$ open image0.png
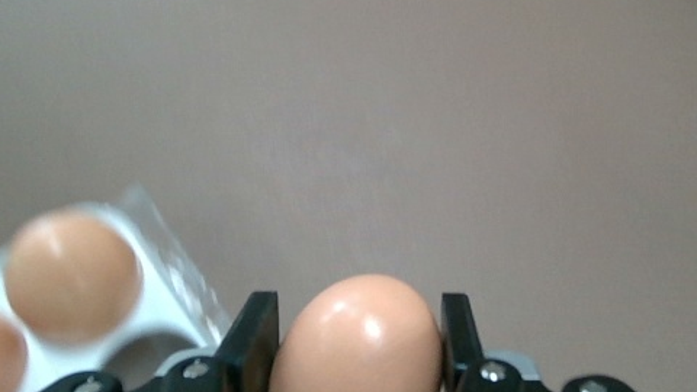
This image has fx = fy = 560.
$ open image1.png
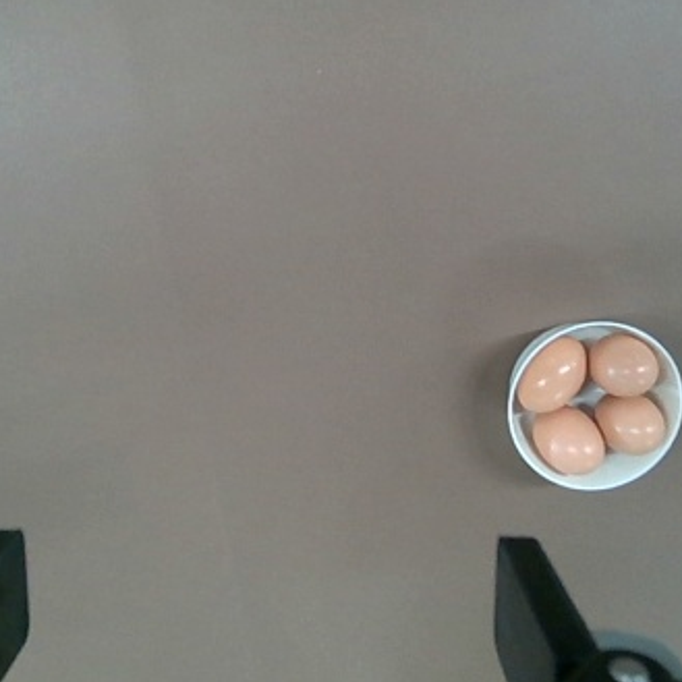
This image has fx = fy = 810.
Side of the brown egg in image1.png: right.
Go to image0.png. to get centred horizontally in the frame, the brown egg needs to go right.
